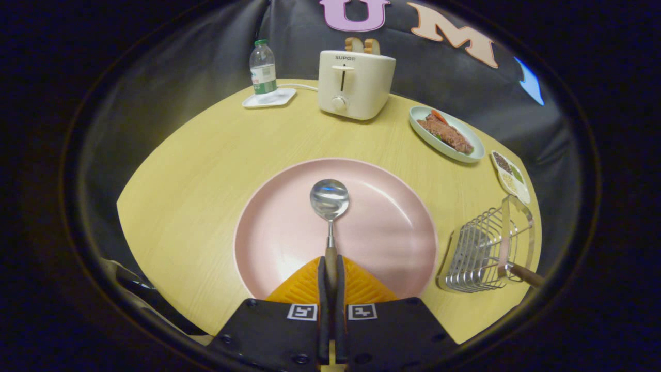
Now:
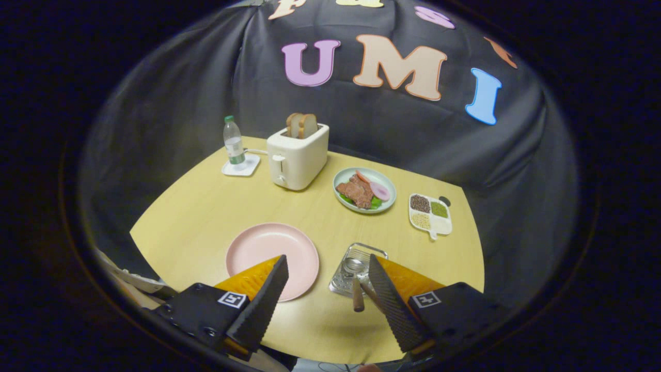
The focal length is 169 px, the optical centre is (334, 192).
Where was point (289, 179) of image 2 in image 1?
[354, 101]
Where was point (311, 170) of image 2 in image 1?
[381, 97]
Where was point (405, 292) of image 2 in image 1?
on the gripper
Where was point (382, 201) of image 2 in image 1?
[472, 149]
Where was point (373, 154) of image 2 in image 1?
[434, 105]
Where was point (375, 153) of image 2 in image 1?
[436, 104]
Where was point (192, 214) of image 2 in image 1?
[191, 159]
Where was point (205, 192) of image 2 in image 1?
[215, 131]
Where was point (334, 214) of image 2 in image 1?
[423, 156]
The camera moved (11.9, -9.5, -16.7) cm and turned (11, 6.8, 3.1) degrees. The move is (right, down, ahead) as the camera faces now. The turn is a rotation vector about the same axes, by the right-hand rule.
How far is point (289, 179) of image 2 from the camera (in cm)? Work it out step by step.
Match in image 1: (354, 101)
Lens distortion: too large to triangulate
Depth ≈ 47.2 cm
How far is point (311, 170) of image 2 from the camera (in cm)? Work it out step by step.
Match in image 1: (381, 97)
Lens distortion: too large to triangulate
Depth ≈ 50.4 cm
